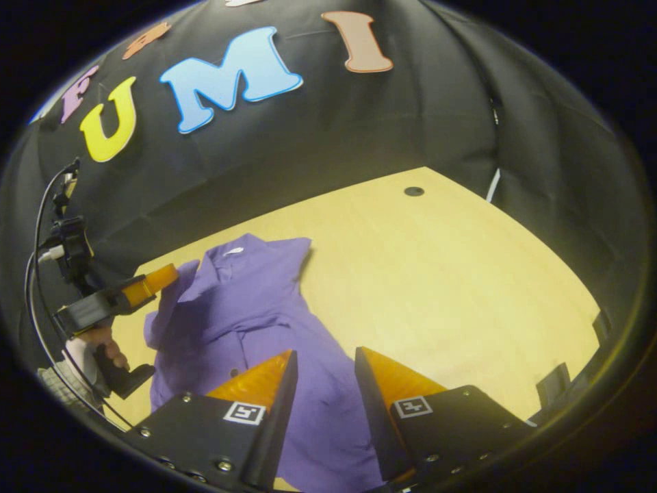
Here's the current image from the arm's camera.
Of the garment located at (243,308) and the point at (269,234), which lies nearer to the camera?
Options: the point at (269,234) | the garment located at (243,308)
the garment located at (243,308)
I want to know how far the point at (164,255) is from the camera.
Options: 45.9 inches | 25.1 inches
25.1 inches
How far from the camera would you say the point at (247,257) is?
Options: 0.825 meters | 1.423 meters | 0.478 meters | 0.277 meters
0.478 meters
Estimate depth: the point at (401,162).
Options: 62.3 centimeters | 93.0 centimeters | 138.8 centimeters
62.3 centimeters
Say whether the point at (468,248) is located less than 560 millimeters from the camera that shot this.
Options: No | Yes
Yes
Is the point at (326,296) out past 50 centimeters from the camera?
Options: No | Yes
No
